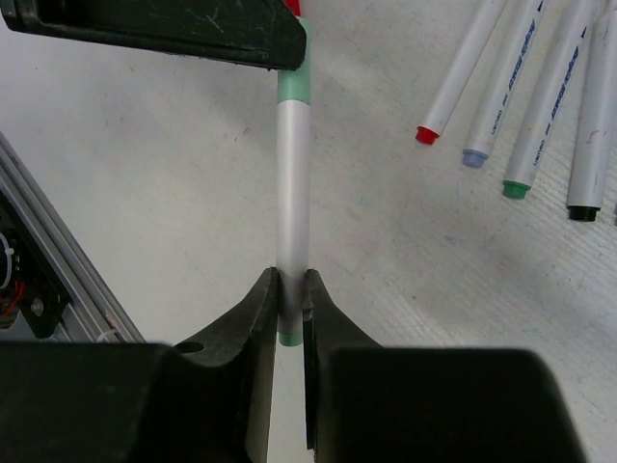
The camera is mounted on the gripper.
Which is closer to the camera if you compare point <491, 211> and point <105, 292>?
Point <491, 211>, by the look of it.
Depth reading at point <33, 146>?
Roughly 0.416 m.
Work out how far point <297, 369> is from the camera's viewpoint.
Approximately 0.259 m.
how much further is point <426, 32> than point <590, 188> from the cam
Just about 0.043 m.
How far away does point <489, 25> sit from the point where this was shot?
It's 0.191 m away.
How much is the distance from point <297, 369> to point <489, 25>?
They're about 0.233 m apart.
